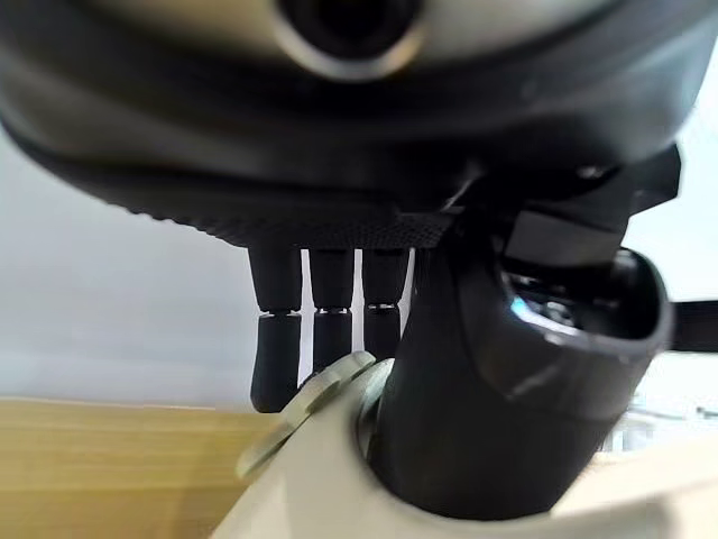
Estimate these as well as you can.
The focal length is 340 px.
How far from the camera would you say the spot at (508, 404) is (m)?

Roughly 0.059 metres from the viewpoint.

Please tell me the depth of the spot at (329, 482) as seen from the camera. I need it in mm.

Looks like 75 millimetres.

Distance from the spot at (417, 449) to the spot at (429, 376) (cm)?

Somewhere around 1.5 centimetres.

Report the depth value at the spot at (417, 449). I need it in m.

Approximately 0.069 metres.

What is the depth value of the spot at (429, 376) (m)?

0.067 metres or so.

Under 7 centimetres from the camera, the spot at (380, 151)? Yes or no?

Yes.

